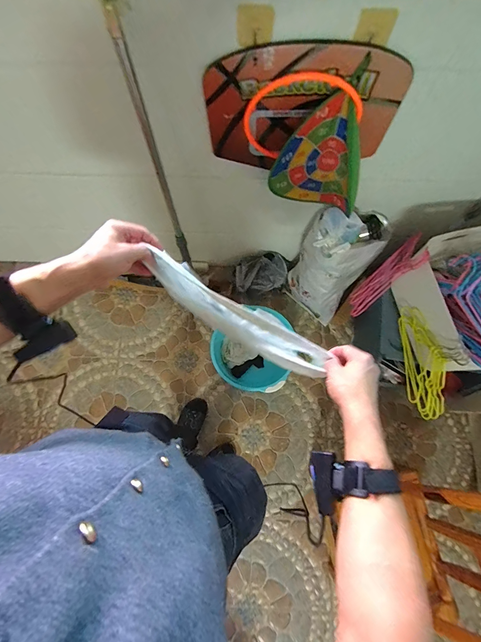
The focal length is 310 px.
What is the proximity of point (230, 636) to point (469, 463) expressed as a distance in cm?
116.2

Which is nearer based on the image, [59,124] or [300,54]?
[300,54]

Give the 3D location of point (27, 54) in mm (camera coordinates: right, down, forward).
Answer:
(-412, -514, 600)

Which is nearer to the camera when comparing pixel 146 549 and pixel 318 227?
pixel 146 549

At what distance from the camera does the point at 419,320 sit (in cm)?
90.1

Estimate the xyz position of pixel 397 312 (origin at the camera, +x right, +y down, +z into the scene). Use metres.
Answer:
(0.515, -0.028, 1.019)

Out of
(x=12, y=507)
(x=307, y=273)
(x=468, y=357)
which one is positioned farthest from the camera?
(x=307, y=273)

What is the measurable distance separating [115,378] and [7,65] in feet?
3.54

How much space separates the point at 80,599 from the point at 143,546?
8.1 centimetres

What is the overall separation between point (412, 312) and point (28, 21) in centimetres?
107.4

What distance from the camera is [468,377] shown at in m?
1.03

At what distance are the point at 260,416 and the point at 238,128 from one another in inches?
41.65

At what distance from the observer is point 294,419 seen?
1323mm

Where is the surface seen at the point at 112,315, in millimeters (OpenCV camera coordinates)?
(-604, -26, 1461)

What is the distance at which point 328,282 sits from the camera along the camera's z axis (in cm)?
108.6

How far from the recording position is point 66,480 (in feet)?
0.82

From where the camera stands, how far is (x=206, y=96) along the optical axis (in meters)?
0.64

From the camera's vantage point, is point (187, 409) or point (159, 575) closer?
point (159, 575)

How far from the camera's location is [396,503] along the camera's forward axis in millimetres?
315

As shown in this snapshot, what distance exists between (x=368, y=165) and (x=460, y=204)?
0.41 metres

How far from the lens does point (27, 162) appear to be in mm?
881

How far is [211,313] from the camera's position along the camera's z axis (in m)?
0.51

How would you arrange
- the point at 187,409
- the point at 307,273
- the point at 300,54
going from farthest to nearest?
the point at 187,409
the point at 307,273
the point at 300,54
